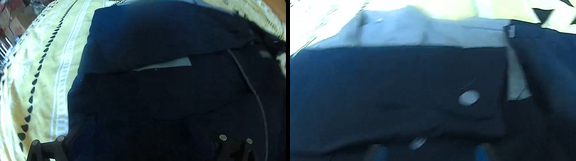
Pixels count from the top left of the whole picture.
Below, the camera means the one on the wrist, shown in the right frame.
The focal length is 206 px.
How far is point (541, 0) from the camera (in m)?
0.28
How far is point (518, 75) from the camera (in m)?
0.19
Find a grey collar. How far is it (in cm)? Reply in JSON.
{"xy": [398, 27], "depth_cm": 32.1}
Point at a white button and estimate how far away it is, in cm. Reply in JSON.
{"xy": [469, 97], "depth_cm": 18.1}
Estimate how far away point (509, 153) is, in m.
0.14
